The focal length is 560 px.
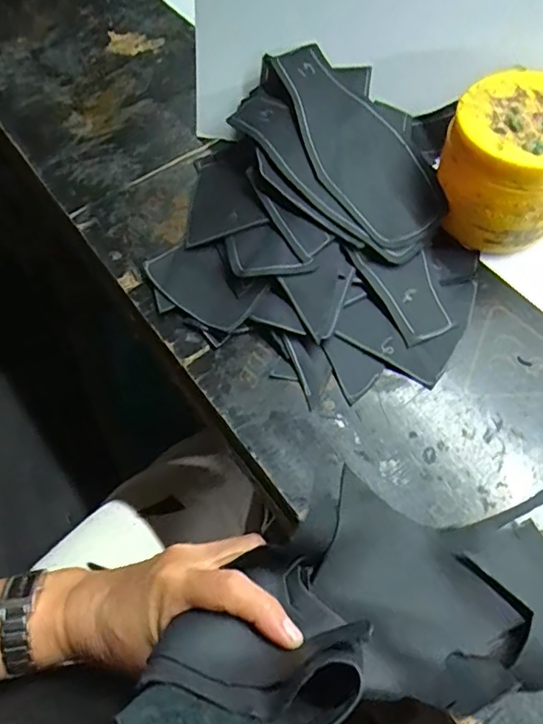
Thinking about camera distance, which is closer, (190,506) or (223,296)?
(223,296)

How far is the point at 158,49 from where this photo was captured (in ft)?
1.795

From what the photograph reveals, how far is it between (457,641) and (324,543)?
85 mm

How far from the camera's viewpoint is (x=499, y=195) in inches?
14.07

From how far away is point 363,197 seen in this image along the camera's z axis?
412 mm

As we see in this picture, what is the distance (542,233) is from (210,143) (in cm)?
28.1

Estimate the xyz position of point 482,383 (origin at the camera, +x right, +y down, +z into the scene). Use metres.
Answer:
(0.140, 0.014, 0.371)

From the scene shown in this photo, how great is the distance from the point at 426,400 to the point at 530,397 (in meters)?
0.066

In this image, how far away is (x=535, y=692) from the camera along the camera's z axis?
28.8 centimetres

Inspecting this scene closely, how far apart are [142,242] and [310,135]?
0.518 feet

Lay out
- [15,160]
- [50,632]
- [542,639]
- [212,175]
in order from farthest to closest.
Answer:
[15,160], [212,175], [50,632], [542,639]

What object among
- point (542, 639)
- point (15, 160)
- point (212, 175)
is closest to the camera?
point (542, 639)

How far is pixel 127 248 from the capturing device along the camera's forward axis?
1.480ft

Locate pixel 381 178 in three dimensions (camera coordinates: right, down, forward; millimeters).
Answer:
(82, -137, 417)

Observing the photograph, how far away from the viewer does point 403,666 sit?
29.5 centimetres

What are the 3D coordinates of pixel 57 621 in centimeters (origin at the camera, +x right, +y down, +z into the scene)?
(-13.0, 15.9, 34.1)

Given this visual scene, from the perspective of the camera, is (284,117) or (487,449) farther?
(284,117)

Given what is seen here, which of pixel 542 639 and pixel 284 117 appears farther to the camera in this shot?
pixel 284 117

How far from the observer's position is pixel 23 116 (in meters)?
0.539

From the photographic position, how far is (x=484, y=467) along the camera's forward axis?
0.346 metres

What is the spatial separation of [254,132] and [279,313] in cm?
14.2

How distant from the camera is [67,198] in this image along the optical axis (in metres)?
0.483

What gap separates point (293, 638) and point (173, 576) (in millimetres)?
75
